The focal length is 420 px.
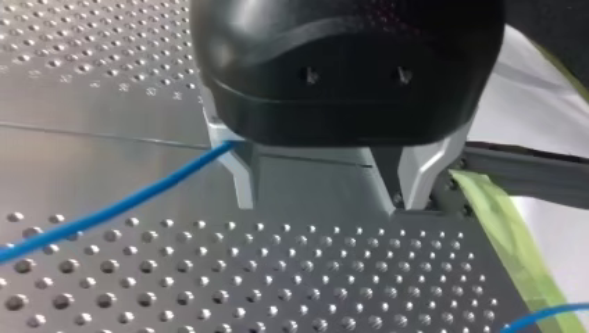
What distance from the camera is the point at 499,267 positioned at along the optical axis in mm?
352

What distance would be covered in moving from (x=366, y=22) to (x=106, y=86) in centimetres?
29.7

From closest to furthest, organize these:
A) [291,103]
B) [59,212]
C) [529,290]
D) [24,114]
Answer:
[291,103]
[59,212]
[24,114]
[529,290]

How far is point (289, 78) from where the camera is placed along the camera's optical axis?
0.079 metres

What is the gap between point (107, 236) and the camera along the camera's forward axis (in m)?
0.246

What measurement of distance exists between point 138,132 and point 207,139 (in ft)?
0.162

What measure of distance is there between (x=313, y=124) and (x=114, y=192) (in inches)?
8.35

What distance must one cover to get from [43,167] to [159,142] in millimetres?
74

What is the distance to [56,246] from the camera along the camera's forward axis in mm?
229

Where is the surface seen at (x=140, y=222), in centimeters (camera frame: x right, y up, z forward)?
(-9.6, -2.6, 25.7)

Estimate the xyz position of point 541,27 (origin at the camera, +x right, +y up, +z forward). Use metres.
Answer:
(0.463, 0.293, 0.811)

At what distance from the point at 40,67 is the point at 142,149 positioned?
0.101m

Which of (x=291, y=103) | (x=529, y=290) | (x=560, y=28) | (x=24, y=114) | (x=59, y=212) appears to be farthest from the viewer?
(x=560, y=28)

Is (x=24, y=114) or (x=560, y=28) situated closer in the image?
(x=24, y=114)

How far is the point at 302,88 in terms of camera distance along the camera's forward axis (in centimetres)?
8.1

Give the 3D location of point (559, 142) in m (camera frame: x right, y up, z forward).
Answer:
(0.342, 0.049, 0.557)

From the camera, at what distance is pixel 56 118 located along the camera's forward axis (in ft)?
0.932

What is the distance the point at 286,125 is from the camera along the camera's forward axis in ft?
0.294

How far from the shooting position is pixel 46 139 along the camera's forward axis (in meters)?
0.271

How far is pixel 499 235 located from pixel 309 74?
35.2 centimetres

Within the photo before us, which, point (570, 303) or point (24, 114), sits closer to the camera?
point (24, 114)

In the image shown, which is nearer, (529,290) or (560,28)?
(529,290)

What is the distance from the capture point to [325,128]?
91 mm
